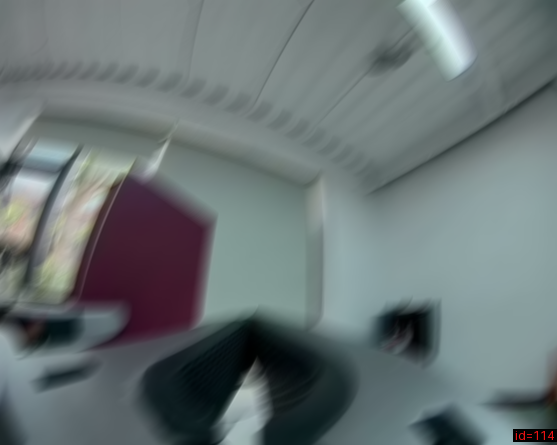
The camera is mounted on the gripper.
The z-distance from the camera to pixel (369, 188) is 2.54 meters.
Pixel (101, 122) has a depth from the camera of 1.13 meters.
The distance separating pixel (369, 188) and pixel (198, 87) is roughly 2.56 meters.
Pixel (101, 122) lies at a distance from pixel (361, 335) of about 3.49 meters.
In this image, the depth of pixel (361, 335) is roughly 1.58 meters.
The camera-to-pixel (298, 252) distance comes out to 1.80 meters.
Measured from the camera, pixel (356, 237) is 1.99 meters away.
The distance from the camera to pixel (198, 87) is 1.40 meters.
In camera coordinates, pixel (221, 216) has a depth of 1.50 meters.
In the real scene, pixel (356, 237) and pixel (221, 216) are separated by 1.50 meters, point to point.
